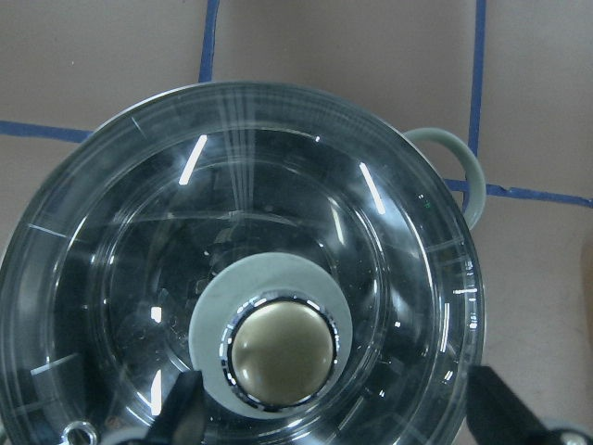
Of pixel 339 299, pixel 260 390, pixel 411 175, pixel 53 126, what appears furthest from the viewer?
pixel 53 126

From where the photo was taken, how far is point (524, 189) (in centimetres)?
39.6

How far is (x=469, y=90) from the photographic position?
0.389 meters

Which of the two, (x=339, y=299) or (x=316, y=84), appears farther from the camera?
(x=316, y=84)

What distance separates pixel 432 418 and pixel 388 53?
292mm

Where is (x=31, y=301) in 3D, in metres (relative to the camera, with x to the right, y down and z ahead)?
(-0.122, 0.036, 0.195)

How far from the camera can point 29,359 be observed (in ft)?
0.633

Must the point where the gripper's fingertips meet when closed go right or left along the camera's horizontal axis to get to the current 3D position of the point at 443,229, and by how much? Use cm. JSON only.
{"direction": "right", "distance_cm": 6.7}

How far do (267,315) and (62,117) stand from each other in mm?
261

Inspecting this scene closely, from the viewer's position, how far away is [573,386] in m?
0.403

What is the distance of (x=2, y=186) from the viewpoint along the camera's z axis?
0.313 metres

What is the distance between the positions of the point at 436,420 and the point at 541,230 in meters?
0.247

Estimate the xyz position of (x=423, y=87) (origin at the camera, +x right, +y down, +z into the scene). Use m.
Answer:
(0.110, -0.119, 0.380)

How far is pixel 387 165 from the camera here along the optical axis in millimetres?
232

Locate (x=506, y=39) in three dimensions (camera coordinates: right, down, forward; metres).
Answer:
(0.192, -0.170, 0.399)

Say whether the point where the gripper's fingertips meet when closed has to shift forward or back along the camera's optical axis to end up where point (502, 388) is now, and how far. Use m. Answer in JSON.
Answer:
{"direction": "back", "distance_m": 0.034}

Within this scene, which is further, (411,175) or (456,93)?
(456,93)

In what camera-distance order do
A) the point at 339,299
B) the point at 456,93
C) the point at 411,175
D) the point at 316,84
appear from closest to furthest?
the point at 339,299, the point at 411,175, the point at 316,84, the point at 456,93

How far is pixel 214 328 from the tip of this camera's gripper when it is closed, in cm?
5.0

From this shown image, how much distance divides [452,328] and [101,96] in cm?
29.7

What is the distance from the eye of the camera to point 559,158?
0.404 m

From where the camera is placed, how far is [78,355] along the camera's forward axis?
21.7cm

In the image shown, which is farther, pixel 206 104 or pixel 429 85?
pixel 429 85

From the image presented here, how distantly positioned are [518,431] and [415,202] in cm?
14.1

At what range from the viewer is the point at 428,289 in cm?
24.2

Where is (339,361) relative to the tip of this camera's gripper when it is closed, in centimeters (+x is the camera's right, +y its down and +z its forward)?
(0.4, 0.0, 1.9)

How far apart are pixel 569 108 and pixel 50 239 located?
44.4 centimetres
